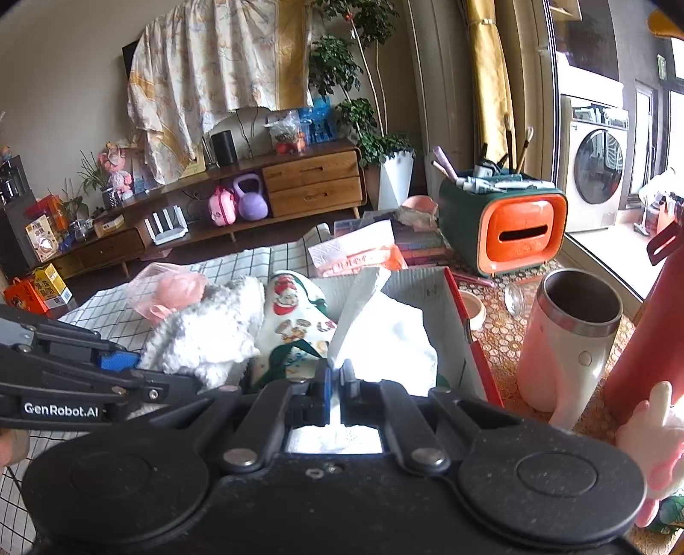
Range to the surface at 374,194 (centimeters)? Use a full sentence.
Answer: The surface at 374,194 appears at a camera distance of 173.2cm.
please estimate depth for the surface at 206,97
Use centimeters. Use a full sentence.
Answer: Looking through the camera, the surface at 206,97 is about 145.5cm away.
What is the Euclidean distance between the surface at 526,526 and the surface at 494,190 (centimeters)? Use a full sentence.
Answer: A straight line from the surface at 526,526 to the surface at 494,190 would be 45.7cm long.
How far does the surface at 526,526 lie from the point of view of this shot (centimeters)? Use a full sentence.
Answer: The depth of the surface at 526,526 is 3.3cm.
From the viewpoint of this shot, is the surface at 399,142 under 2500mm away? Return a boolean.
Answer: True
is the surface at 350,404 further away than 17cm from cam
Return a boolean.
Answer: False
